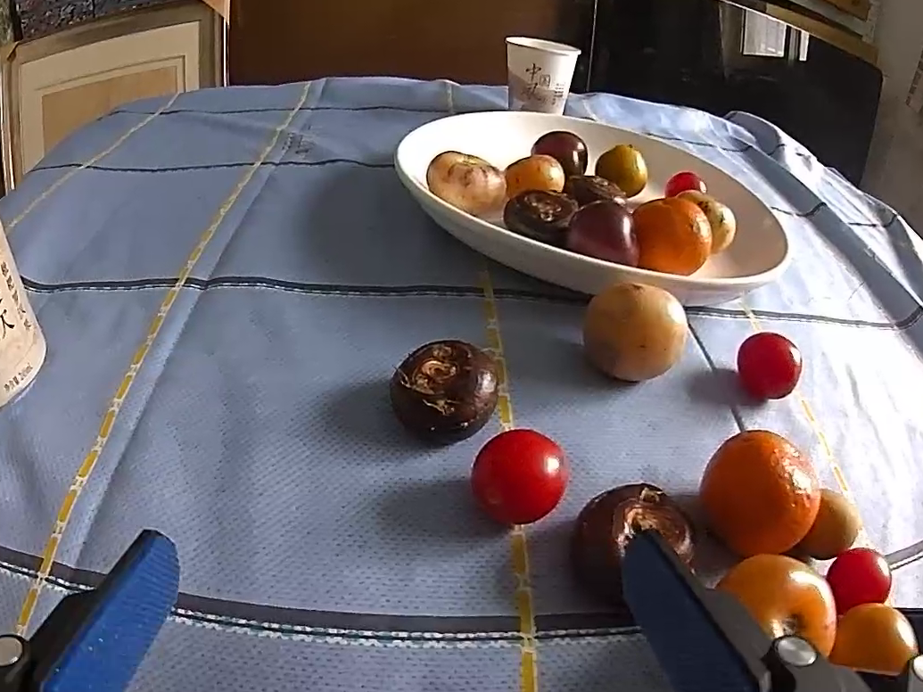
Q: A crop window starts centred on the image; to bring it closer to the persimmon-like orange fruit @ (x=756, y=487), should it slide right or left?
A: right
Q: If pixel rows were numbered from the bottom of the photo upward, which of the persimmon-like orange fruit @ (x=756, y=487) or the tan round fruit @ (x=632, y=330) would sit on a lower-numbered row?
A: the persimmon-like orange fruit
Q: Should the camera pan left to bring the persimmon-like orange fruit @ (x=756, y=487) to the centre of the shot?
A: no
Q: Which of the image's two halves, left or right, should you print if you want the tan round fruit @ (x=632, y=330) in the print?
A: right
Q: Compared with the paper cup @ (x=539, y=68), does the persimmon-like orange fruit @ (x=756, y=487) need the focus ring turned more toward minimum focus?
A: yes
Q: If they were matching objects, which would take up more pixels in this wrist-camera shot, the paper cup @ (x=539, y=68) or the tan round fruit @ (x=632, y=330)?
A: the tan round fruit
